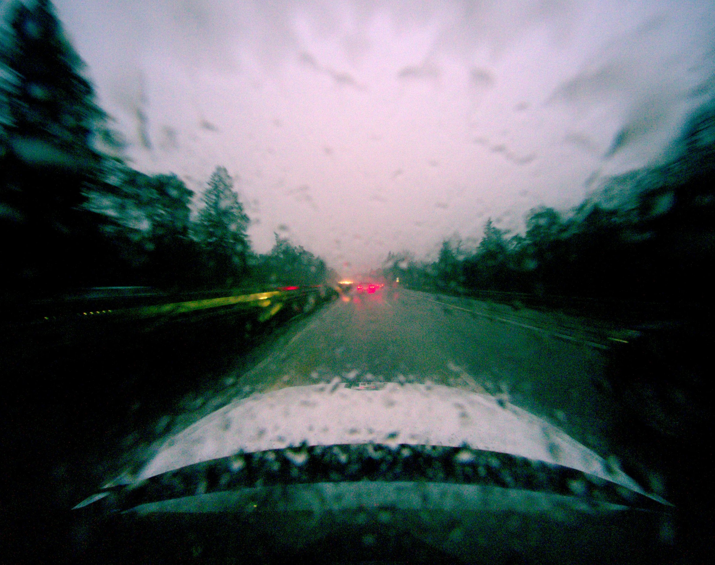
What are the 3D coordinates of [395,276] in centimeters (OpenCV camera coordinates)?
(967, -118, 7964)

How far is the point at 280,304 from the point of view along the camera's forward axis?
11.1 meters

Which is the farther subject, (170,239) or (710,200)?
(170,239)

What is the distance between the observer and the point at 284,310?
12.1 metres

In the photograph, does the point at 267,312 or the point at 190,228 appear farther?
the point at 190,228

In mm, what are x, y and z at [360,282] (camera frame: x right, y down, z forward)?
(-211, 99, 25825)

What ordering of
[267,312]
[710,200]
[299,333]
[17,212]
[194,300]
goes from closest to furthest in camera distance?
[194,300] → [299,333] → [267,312] → [710,200] → [17,212]

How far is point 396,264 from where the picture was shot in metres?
79.4

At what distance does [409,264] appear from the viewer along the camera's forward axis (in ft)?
258

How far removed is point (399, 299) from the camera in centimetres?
7928

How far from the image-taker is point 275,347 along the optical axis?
253 inches

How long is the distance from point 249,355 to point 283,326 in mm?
3473

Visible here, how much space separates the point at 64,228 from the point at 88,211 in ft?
10.4

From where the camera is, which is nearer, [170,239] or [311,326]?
[311,326]

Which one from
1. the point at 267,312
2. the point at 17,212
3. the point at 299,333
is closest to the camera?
the point at 299,333

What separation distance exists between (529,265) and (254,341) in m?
24.5

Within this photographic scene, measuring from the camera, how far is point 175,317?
628cm

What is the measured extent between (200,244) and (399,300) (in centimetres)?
5386

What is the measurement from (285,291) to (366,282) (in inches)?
491

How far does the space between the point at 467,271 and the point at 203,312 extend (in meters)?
33.5

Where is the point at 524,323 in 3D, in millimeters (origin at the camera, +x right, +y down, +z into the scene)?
(5717, 1473, 9447)

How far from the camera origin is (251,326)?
7.61 metres

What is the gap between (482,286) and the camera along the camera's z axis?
3390 cm
